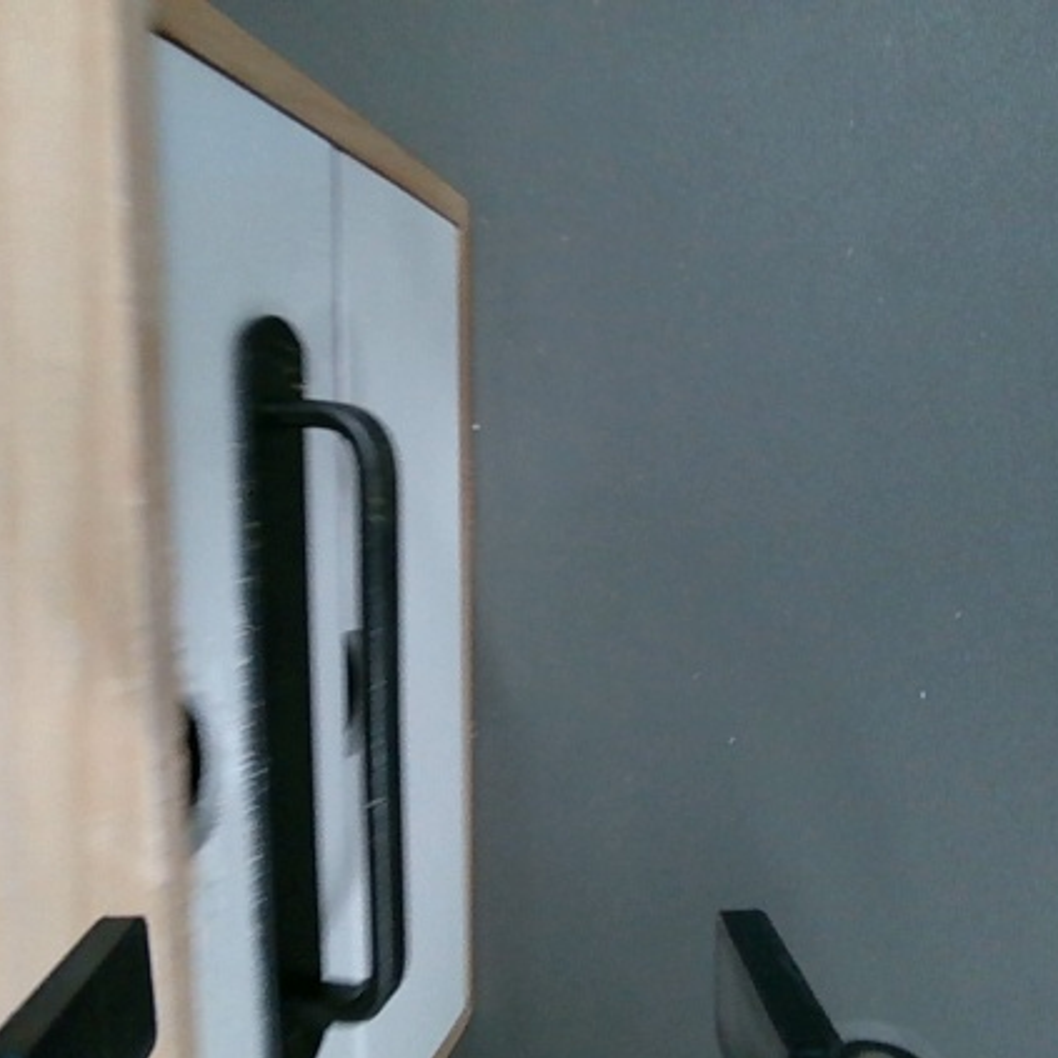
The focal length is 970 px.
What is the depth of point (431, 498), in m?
0.361
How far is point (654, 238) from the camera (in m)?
0.364
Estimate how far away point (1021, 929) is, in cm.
35.9
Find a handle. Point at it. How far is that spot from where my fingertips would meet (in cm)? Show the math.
Where the fingertips would meet: at (437, 977), depth ≈ 16.4 cm
Handle: at (308, 1001), depth ≈ 26.9 cm
Ahead = object depth - fingertip depth = 26.9 - 16.4 = 10.5 cm
Right of the fingertips ≈ -4.2 cm
Down from the fingertips ≈ 4.7 cm
Straight-line distance = sqrt(ahead^2 + right^2 + down^2) = sqrt(10.5^2 + (-4.2)^2 + 4.7^2) = 12.2 cm
